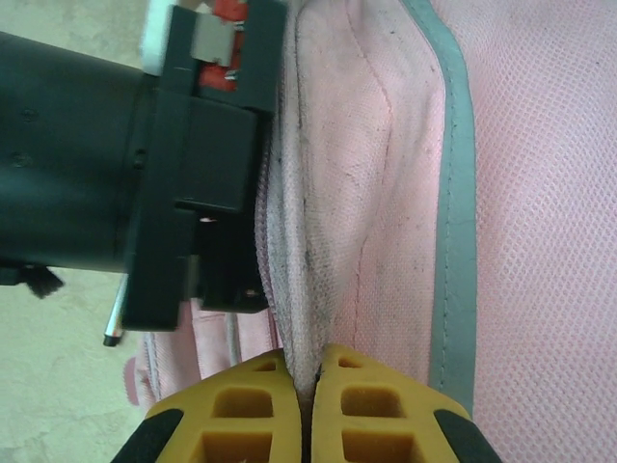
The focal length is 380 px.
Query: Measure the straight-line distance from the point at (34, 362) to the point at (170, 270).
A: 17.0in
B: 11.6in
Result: B
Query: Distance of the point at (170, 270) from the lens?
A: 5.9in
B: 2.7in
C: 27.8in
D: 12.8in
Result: B
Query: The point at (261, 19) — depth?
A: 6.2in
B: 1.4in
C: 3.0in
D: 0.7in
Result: C
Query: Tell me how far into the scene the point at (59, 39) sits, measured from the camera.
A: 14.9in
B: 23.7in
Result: A
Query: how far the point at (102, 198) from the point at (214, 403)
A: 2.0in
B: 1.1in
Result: A
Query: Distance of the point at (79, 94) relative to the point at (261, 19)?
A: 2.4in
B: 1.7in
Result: B
